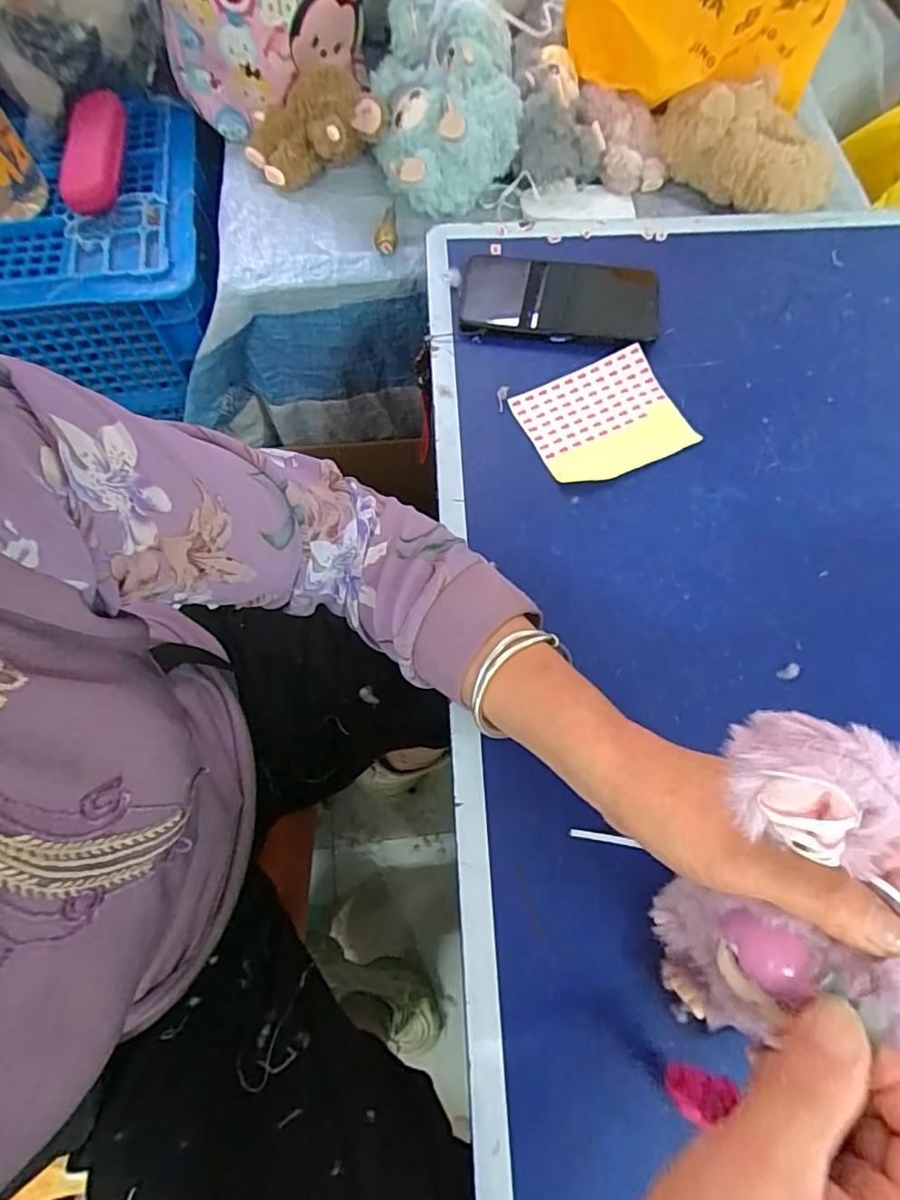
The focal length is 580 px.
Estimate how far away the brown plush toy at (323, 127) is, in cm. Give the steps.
Opposite edges: (266, 180), (368, 91)
Real size ≈ 13.0 cm
Size in the image = √((368 − 266)² + (180 − 91)²) = 135 px
Distance from the camera = focal length × real size / size in the image = 580 × 13.0 / 135 = 55.9 cm
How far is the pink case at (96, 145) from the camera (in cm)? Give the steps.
Opposite edges: (101, 90), (84, 216)
Real size ≈ 12.0 cm
Size in the image = √((101 − 84)² + (216 − 90)²) = 127 px
Distance from the camera = focal length × real size / size in the image = 580 × 12.0 / 127 = 54.8 cm
